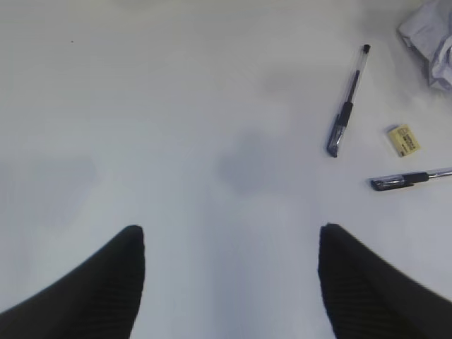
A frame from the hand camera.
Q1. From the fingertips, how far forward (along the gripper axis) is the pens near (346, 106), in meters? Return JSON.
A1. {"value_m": 0.287}

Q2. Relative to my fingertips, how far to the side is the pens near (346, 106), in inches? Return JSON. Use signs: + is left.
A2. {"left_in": -5.2}

